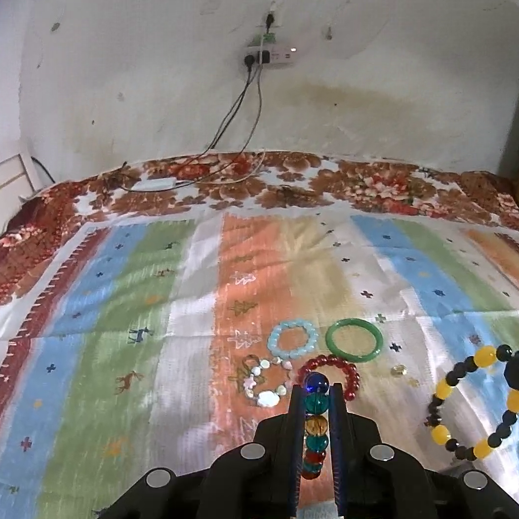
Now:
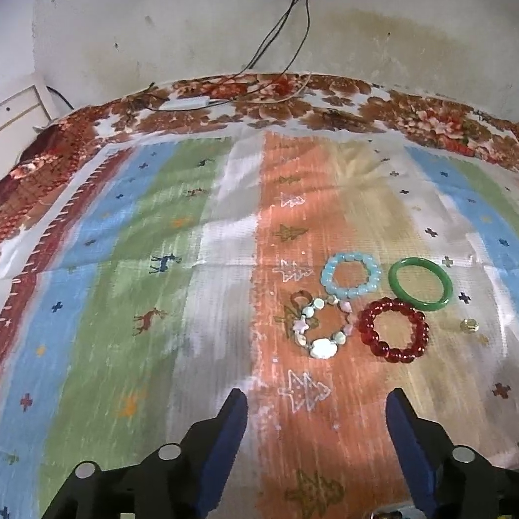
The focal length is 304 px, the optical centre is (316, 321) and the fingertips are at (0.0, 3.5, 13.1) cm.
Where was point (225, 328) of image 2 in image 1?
[190, 387]
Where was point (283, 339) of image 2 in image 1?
[236, 394]
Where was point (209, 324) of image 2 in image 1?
[177, 384]
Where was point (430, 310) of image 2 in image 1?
[362, 361]
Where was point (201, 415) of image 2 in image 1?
[170, 453]
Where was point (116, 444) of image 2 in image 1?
[103, 478]
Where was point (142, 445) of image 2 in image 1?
[125, 478]
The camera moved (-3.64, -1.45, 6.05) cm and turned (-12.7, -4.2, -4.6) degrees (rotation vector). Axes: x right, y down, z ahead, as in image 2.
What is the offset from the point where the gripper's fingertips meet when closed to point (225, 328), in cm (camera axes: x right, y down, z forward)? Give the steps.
Same point in image 1: (190, 387)
Lens distortion: too large to triangulate
Depth: about 25.9 cm
Right of the camera = (x - centre x) * depth / focal length = (225 - 316) * 25.9 / 304 = -7.8 cm
Down from the camera = (y - centre y) * depth / focal length = (328 - 321) * 25.9 / 304 = 0.6 cm
From the fingertips = (right, down, depth) - fingertips = (-7.8, 0.6, 25.9) - (0.0, 3.5, 13.1) = (-7.8, -2.9, 12.8) cm
Between the fingers? no
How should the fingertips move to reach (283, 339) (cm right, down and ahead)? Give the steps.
Same point in image 1: (236, 394)
Lens distortion: too large to triangulate
Depth: about 26.0 cm
Right of the camera = (x - centre x) * depth / focal length = (283 - 316) * 26.0 / 304 = -2.8 cm
Down from the camera = (y - centre y) * depth / focal length = (339 - 321) * 26.0 / 304 = 1.5 cm
From the fingertips = (right, down, depth) - fingertips = (-2.8, 1.5, 26.0) - (0.0, 3.5, 13.1) = (-2.8, -2.0, 12.9) cm
Between the fingers? no
